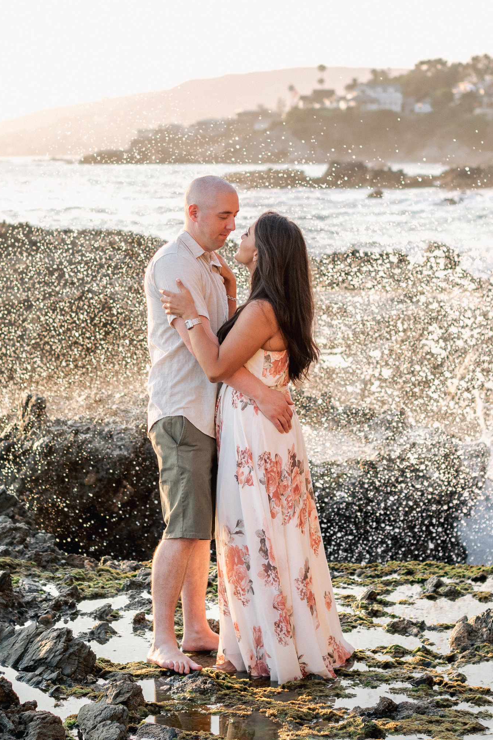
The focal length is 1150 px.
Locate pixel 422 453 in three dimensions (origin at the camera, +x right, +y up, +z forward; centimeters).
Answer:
(139, -65, 915)

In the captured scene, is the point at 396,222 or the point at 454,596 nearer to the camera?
the point at 454,596

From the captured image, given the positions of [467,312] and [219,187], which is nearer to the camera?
[219,187]

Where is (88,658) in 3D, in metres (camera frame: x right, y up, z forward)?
(-0.68, -1.24, 5.08)

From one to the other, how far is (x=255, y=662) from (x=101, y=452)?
12.1ft

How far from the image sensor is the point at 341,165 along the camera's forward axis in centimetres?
4035

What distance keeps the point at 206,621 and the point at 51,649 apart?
0.73 m

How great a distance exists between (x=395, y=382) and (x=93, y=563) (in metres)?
9.76

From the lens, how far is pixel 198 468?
500 centimetres

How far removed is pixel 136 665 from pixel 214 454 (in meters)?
1.00

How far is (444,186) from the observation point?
57922 mm

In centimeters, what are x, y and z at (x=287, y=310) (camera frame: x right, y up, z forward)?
(17, 25, 472)

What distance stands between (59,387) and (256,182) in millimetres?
5706

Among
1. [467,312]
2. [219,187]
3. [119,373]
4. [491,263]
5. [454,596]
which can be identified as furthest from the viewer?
[491,263]

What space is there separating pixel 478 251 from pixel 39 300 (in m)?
16.8

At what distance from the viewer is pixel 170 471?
5.03m

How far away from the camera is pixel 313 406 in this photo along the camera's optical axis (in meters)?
12.1

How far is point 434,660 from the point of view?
17.4ft

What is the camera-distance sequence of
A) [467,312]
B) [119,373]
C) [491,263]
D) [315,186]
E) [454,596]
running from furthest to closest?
[491,263], [315,186], [467,312], [119,373], [454,596]

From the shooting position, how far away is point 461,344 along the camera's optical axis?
1885 cm

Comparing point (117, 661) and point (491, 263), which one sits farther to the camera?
point (491, 263)

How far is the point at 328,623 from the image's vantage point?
5121mm

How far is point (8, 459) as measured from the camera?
887 cm
